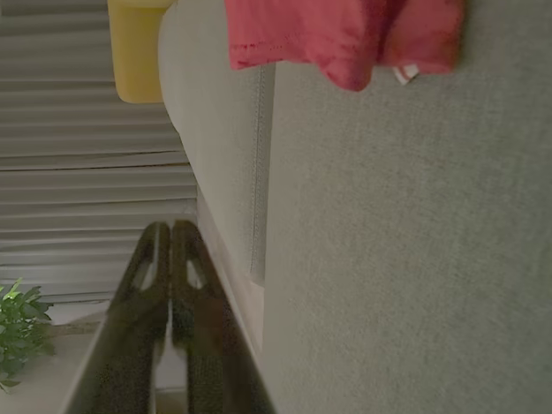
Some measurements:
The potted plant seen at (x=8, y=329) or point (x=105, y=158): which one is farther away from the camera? point (x=105, y=158)
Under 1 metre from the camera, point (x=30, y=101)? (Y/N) N
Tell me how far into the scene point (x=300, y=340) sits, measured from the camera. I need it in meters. 0.32
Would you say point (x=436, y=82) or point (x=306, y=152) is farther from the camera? point (x=306, y=152)
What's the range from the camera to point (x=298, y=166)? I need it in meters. 0.31
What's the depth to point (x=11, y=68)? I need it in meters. 3.12
